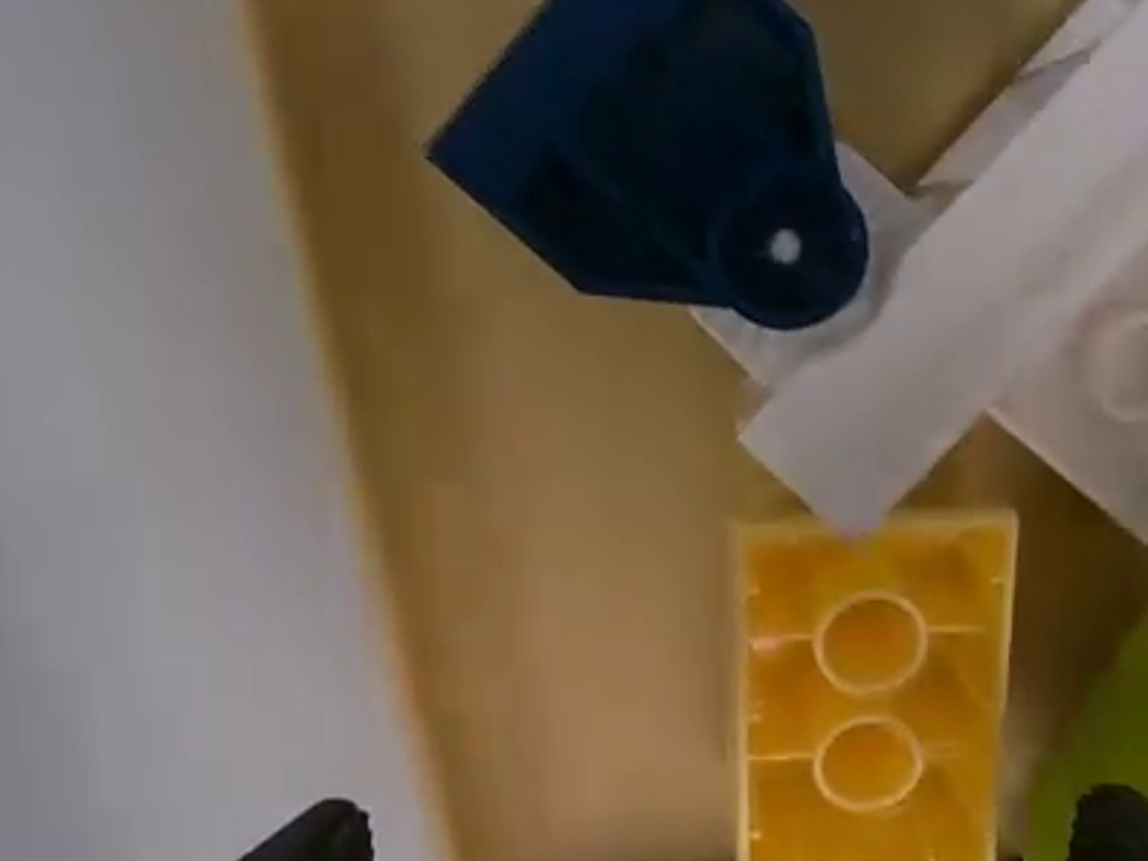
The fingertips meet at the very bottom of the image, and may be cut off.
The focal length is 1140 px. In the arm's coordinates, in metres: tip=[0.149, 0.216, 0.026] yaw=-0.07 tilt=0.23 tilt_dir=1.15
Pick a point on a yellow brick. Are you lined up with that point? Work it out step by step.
Yellow brick: pixel (871, 700)
Where the gripper would land: (688, 590)
Offset right in the picture ≈ 0.022 m
Offset up in the picture ≈ -0.008 m
Picture right, in the arm's axes = (cos(yaw), sin(yaw)) = (cos(-0.07), sin(-0.07)) = (0.998, -0.070)
Picture up, in the arm's axes = (-sin(yaw), cos(yaw)) = (0.070, 0.998)
Move = offset right × picture right + offset up × picture up = 0.022 × (0.998, -0.070) + (-0.008) × (0.070, 0.998) = (0.021, -0.010) m
Target = tip + move = (0.149, 0.216) + (0.021, -0.010) = (0.170, 0.206) m
Length of the move = √(0.021² + (-0.010)²) = 0.023 m
Lined up (within 0.02 m)? 0.023 ≥ 0.02, so no
